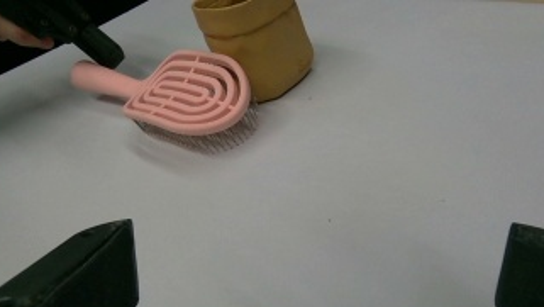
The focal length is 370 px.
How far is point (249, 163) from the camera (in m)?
0.252
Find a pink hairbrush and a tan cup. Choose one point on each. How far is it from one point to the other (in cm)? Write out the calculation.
Pink hairbrush: at (190, 106), depth ≈ 26.0 cm
Tan cup: at (253, 29), depth ≈ 25.8 cm
Difference across the image ≈ 6.9 cm
Depth difference = 26.0 - 25.8 = 0.2 cm
Straight-line distance = √(difference across the image² + depth difference²) = √(6.9² + 0.2²) = 6.9 cm
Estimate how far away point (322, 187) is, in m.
0.221
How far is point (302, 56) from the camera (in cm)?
29.8
